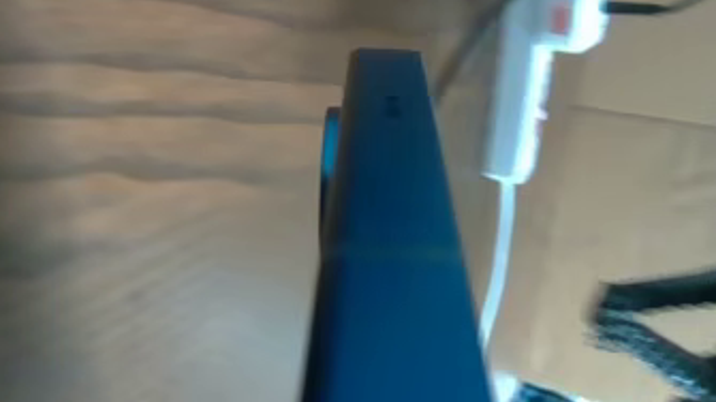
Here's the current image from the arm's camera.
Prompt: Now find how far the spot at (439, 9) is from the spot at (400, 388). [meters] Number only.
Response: 0.318

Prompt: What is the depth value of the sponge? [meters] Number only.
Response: Sponge not found

